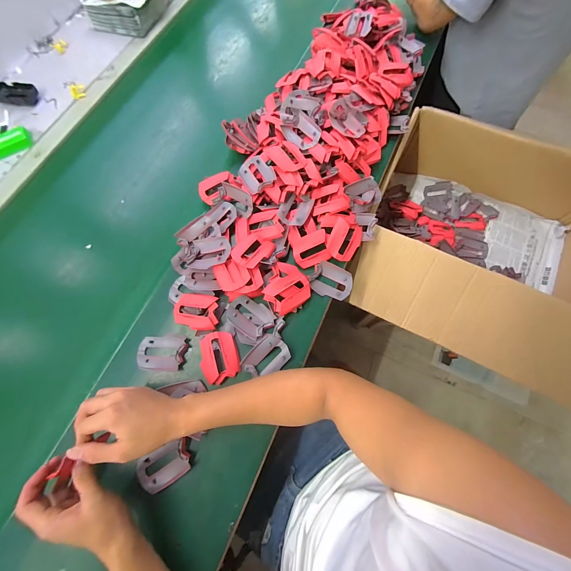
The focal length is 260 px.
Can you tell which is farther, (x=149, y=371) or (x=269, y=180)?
(x=269, y=180)

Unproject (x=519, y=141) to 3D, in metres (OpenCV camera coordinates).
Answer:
(0.548, -0.337, 0.619)

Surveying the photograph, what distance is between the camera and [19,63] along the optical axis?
0.671 metres

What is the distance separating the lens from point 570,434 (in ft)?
3.061

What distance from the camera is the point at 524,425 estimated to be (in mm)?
962

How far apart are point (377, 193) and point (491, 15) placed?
1.673 feet

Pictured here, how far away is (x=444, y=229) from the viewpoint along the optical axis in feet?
2.409

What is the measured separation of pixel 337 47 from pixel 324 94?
12.5cm

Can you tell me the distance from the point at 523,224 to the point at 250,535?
988 mm

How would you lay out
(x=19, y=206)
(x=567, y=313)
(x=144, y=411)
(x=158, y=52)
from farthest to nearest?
(x=158, y=52)
(x=19, y=206)
(x=567, y=313)
(x=144, y=411)

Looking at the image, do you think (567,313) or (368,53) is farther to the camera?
(368,53)

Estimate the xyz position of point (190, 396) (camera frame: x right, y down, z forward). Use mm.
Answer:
(-130, 153, 363)

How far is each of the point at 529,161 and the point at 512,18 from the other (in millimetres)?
307

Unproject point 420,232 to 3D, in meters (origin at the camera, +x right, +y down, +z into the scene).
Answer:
(0.376, -0.147, 0.732)

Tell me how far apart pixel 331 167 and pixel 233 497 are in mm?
592

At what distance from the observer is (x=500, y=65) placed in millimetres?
639

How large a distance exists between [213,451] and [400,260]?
47.7 centimetres

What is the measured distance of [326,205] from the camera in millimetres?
509

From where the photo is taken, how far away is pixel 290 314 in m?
0.469

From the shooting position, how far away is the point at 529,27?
22.45 inches

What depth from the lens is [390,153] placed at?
1.899 ft

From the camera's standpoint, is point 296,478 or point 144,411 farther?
point 296,478

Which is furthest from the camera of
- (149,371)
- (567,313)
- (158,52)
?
(158,52)
